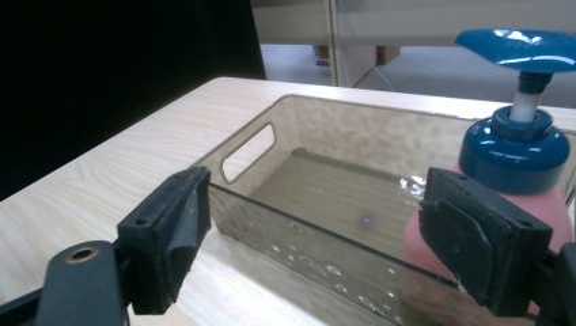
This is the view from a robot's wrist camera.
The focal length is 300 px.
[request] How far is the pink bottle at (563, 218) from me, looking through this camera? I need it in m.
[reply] 0.124
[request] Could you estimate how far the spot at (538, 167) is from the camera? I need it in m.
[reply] 0.114
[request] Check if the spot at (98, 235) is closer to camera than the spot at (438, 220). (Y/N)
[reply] N
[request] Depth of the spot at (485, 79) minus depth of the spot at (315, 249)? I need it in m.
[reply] 1.506
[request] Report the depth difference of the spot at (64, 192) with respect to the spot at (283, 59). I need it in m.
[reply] -2.273
